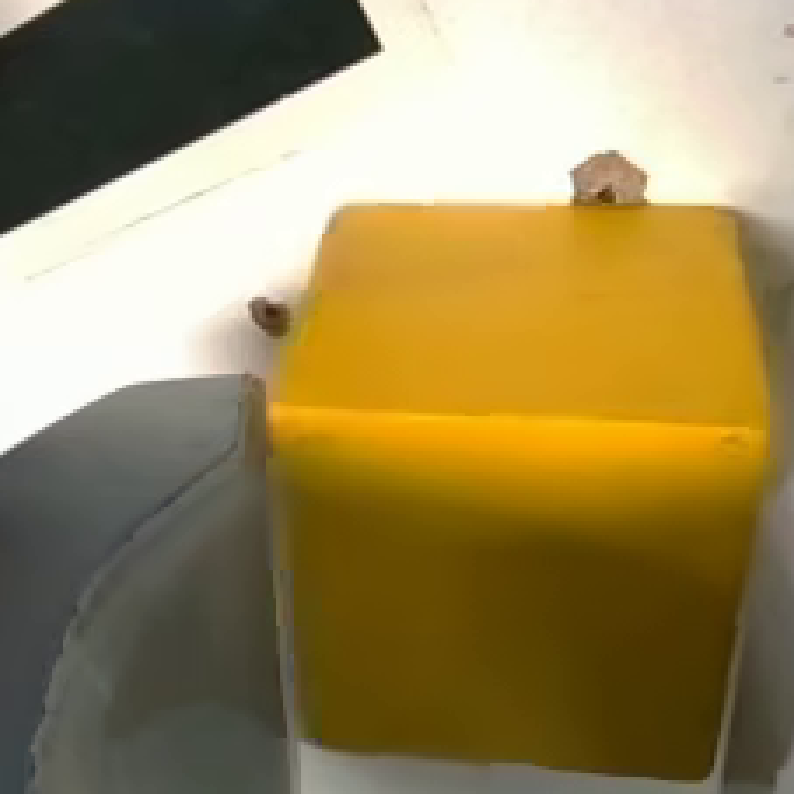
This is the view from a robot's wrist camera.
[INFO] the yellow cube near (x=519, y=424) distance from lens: 0.10 metres
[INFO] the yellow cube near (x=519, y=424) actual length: 0.05 metres
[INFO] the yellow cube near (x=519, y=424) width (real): 0.04 metres
